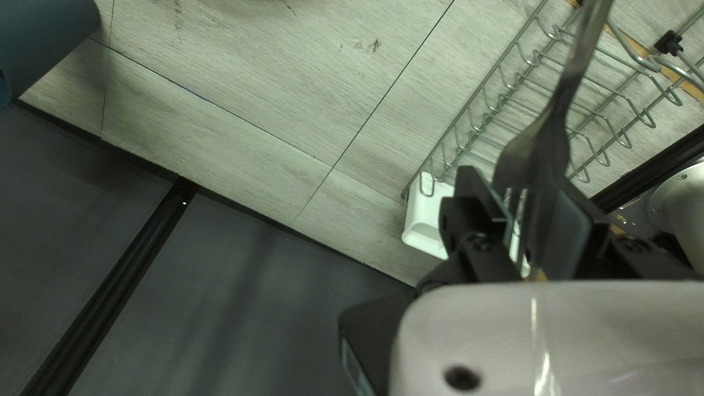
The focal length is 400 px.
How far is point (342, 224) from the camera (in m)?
0.627
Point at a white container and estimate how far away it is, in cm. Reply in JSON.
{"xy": [421, 234], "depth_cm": 45.9}
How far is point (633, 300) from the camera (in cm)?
7.7
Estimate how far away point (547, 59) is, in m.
0.397
